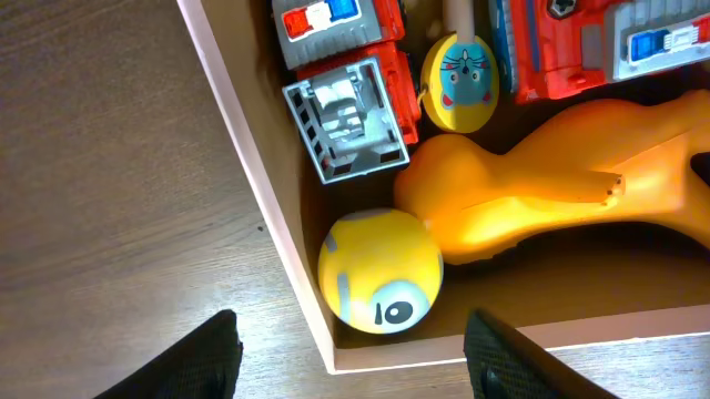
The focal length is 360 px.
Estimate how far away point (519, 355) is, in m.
0.07
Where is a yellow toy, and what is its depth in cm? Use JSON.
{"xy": [381, 265], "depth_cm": 16.1}
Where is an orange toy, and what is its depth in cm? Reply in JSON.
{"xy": [597, 170], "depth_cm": 15.2}
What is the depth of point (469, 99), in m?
0.19
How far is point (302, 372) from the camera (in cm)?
31.4
